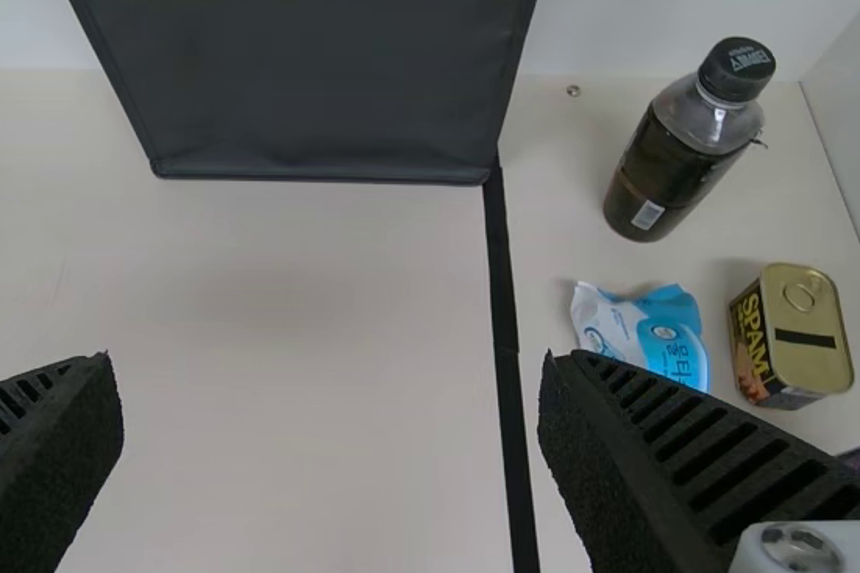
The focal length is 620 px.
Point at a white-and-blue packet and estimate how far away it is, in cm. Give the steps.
Position in the image: (642, 331)
Edge pixels: (572, 297), (705, 343)
Size in the image = sqrt((705 - 572)**2 + (343 - 297)**2) = 141 px
True size ~ 9.7 cm
Depth = focal length * true size / size in the image = 620 * 9.7 / 141 = 42.7 cm
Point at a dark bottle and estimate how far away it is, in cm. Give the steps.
Position in the image: (678, 152)
Edge pixels: (607, 221), (770, 53)
Size in the image = sqrt((770 - 607)**2 + (221 - 53)**2) = 234 px
True size ~ 16.9 cm
Depth = focal length * true size / size in the image = 620 * 16.9 / 234 = 44.8 cm
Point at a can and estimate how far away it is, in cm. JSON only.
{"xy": [792, 336], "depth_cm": 44.3}
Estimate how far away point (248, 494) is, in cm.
42.8
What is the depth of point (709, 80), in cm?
39.9
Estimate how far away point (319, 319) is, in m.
0.49
